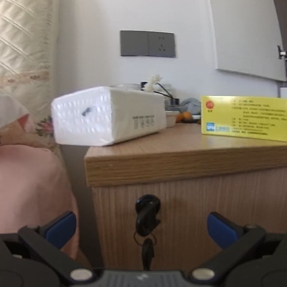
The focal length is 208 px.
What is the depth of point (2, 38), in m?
0.341
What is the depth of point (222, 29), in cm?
56.5
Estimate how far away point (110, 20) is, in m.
0.510
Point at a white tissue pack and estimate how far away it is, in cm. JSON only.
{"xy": [109, 116], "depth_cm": 18.8}
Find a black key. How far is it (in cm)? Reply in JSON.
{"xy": [147, 211], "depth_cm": 15.9}
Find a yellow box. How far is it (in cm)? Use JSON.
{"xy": [260, 120], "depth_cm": 22.1}
